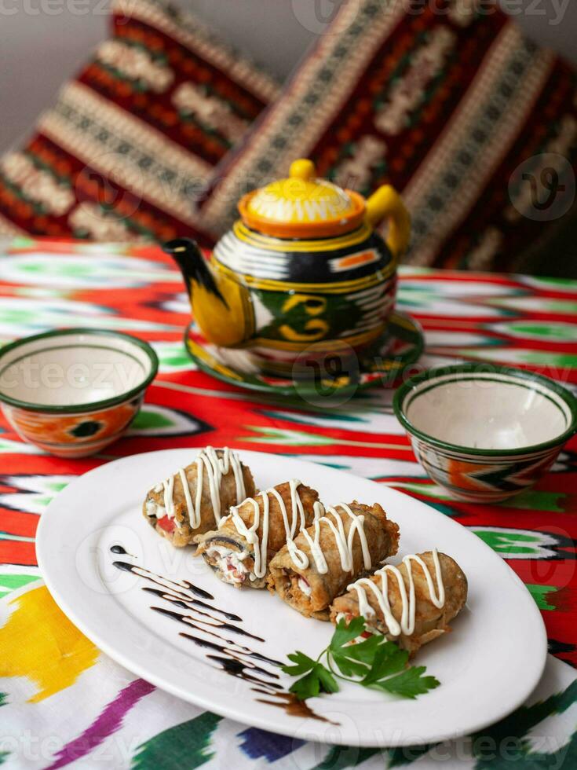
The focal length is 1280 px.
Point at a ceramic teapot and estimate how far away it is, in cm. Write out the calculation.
Position in the image: (298, 270)
Edge pixels: (195, 315), (409, 223)
Apparent size = √((409 − 195)² + (315 − 223)²) = 233 px
Physical size ≈ 16.9 cm
Depth = focal length × physical size / apparent size = 1280 × 16.9 / 233 = 92.8 cm
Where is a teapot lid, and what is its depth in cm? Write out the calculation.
Position in the image: (301, 206)
Edge pixels: (239, 206), (364, 206)
Apparent size = 364 − 239 = 125 px
Physical size ≈ 9.2 cm
Depth = focal length × physical size / apparent size = 1280 × 9.2 / 125 = 94.2 cm
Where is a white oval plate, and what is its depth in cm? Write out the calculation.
Position in the image: (185, 669)
Edge pixels: (36, 547), (538, 672)
Apparent size = √((538 − 36)² + (672 − 547)²) = 517 px
Physical size ≈ 29.6 cm
Depth = focal length × physical size / apparent size = 1280 × 29.6 / 517 = 73.3 cm
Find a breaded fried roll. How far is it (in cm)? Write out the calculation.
Position in the image: (407, 599)
Edge pixels: (330, 618), (465, 585)
Apparent size = √((465 − 330)² + (618 − 585)²) = 139 px
Physical size ≈ 7.8 cm
Depth = focal length × physical size / apparent size = 1280 × 7.8 / 139 = 71.8 cm
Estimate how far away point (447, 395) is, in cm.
90.1
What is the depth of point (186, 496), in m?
0.795
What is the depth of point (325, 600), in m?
0.737
